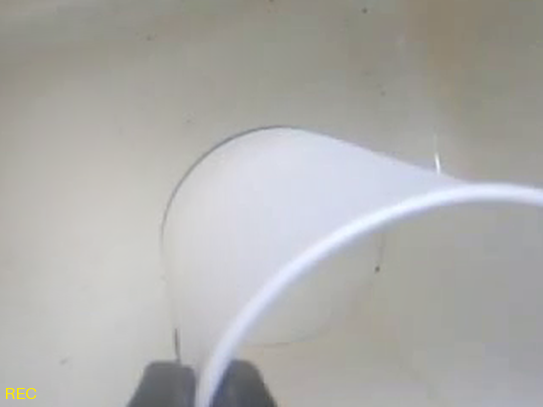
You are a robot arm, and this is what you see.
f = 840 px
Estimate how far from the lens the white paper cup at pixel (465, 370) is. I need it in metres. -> 0.172
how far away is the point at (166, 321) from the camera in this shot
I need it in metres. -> 0.244
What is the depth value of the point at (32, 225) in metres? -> 0.223
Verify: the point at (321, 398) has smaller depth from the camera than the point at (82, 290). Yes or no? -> Yes
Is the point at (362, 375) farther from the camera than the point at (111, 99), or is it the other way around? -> point at (111, 99)
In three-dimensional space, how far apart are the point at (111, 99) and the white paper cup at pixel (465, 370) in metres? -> 0.122
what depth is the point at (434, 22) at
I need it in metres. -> 0.272
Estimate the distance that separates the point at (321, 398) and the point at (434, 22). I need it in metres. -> 0.140
